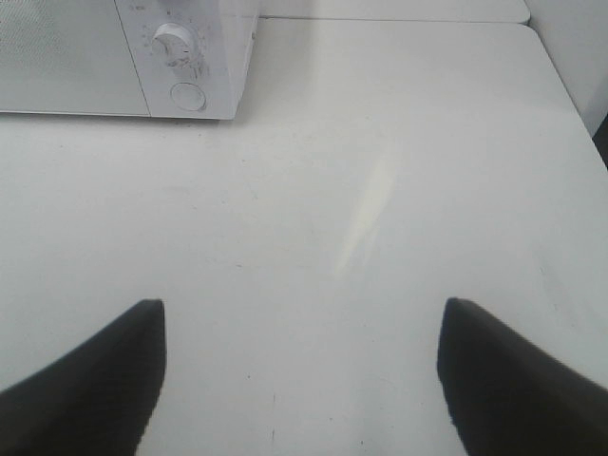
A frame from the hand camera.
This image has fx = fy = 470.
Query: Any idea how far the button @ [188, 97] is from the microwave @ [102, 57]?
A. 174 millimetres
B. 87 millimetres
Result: B
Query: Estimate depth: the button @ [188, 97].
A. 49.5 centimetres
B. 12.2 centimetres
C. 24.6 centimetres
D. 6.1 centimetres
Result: A
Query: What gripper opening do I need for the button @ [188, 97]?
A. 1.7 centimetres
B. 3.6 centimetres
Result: B
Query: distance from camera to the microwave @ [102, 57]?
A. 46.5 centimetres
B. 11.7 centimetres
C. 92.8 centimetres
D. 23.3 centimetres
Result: A
